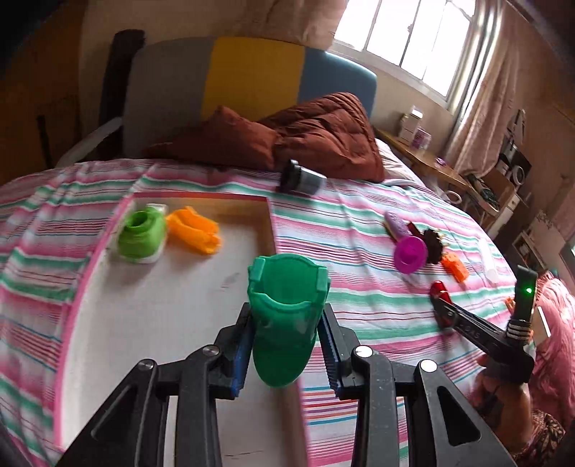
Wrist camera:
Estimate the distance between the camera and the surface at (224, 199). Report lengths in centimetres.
~26.7cm

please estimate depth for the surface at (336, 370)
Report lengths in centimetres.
~7.0cm

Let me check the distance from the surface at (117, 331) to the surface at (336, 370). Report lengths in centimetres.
~18.7cm

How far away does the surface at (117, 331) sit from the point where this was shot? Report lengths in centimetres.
~14.6cm

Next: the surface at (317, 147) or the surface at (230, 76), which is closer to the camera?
the surface at (317, 147)

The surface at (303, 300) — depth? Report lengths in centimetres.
~10.1cm

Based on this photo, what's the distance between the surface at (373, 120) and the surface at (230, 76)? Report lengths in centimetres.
~91.9cm

